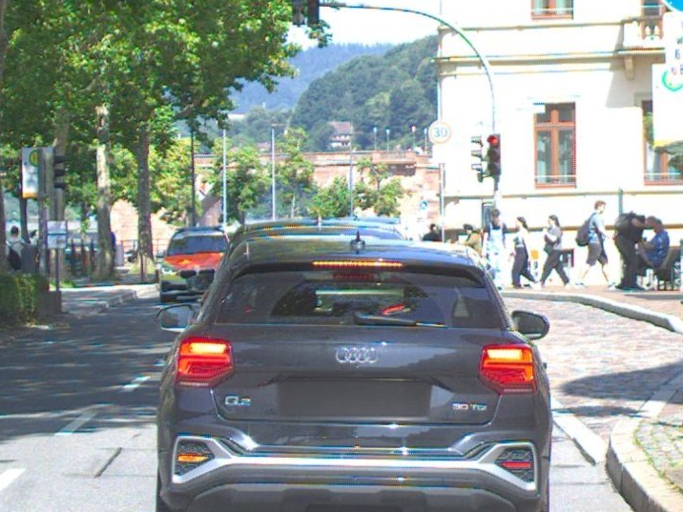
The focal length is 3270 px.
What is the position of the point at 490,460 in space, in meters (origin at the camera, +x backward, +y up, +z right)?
(-13.96, -0.87, 0.64)

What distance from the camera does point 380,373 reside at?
45.6ft

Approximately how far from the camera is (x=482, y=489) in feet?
45.9

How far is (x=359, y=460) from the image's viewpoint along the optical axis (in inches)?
548

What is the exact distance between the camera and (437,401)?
1395 cm

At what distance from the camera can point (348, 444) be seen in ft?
45.4

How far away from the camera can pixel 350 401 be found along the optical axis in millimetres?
14135

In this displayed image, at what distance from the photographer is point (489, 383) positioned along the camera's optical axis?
46.1 ft

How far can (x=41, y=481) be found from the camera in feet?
65.2

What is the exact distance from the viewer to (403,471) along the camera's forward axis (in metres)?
13.9
